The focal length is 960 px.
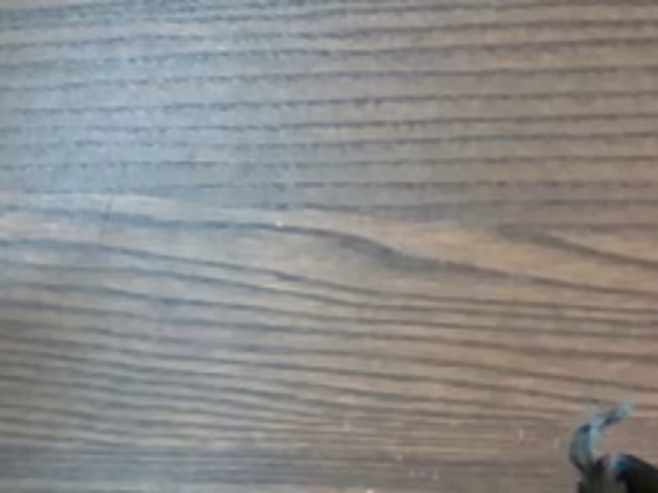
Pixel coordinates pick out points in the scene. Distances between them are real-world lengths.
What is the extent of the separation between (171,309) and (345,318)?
2.14 inches

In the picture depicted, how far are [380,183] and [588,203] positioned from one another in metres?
0.073

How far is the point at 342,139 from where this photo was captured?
0.298m

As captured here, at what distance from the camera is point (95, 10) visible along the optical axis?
266mm

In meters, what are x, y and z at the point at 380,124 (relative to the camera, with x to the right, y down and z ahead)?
(0.015, -0.038, 0.303)

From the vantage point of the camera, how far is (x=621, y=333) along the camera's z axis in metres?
0.339

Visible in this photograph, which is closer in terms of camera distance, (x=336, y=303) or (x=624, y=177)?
(x=336, y=303)

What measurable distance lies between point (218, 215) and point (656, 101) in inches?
6.09

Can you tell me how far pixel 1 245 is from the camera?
0.853ft

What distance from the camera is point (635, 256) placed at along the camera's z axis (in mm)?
340

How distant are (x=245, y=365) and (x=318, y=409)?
0.089 ft

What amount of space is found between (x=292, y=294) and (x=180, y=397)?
0.045m

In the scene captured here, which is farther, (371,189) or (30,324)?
(371,189)

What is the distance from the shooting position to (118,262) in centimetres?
27.3

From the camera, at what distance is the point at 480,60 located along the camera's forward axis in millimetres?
315

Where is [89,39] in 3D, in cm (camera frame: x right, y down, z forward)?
(-6.9, -6.0, 26.6)

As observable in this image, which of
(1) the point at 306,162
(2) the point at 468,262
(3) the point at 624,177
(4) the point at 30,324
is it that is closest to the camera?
(4) the point at 30,324

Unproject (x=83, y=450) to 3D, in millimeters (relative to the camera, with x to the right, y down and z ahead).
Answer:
(-71, 59, 273)

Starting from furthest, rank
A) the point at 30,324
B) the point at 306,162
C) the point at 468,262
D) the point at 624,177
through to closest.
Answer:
the point at 624,177
the point at 468,262
the point at 306,162
the point at 30,324

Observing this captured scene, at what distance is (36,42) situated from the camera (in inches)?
10.25

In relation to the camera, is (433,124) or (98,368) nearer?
(98,368)

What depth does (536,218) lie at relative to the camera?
0.325 metres

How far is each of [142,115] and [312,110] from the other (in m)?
0.053
